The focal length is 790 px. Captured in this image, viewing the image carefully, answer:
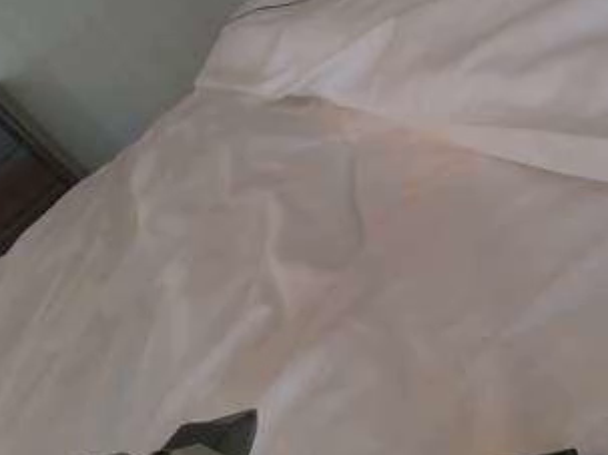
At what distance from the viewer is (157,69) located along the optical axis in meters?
3.489

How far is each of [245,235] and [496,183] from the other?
0.287 m

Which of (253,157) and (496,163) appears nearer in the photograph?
(496,163)

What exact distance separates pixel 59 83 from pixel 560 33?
10.581 ft

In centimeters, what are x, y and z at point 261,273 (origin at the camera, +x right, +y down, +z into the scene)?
(-3.2, 3.7, 64.0)

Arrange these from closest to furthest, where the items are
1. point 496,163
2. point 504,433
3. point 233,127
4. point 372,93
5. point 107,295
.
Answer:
point 504,433 → point 496,163 → point 372,93 → point 107,295 → point 233,127

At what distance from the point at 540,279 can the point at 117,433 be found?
36.6cm

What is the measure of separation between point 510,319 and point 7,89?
3.301m

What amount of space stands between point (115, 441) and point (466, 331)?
12.76 inches

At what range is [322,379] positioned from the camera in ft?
1.434

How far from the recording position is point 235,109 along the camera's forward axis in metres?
1.110

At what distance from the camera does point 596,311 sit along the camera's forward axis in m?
0.345

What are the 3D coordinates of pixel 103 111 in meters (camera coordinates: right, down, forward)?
(-0.834, -0.490, 3.471)

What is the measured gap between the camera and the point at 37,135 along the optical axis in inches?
121.82

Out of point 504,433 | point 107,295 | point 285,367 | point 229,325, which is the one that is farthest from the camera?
point 107,295

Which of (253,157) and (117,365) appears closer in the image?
(117,365)

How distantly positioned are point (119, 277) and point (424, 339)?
1.738ft

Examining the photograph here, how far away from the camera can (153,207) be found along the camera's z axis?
3.188 feet

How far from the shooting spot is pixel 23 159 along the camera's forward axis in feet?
9.795

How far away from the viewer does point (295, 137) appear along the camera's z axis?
0.879 metres

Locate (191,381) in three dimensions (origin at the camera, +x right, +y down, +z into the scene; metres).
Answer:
(-0.081, 0.115, 0.594)

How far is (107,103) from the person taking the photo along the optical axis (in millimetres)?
3470
